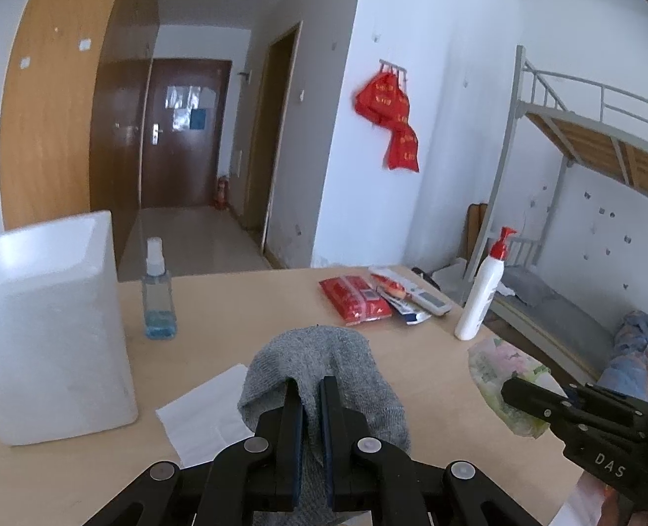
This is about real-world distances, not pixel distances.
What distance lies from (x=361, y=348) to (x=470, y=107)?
2.382 m

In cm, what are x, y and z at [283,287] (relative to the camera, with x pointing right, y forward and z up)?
(-7.0, 52.5, -4.2)

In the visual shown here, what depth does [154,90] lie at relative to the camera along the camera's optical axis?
2.879 m

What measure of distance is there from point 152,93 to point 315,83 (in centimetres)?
254.1

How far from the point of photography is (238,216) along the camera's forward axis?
333.0 centimetres

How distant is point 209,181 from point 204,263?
1.940m

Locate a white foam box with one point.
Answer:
[35,329]

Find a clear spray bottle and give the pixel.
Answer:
[157,294]

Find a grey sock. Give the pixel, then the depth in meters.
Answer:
(323, 369), 0.120 meters

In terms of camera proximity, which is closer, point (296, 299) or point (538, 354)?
point (296, 299)

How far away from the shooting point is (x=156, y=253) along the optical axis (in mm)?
310

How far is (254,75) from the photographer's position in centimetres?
285.9

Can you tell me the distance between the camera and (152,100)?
115.02 inches

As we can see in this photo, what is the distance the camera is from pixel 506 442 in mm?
268

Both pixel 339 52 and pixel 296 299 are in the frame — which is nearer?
pixel 296 299

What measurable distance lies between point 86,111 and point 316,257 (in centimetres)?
155.4

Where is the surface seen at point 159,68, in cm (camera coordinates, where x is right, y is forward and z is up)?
(-193.8, 277.9, 250.3)

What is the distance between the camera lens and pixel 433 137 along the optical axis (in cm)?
184.5

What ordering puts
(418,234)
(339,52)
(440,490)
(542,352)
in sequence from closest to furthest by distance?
(440,490)
(542,352)
(339,52)
(418,234)

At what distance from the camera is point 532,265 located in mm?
1962
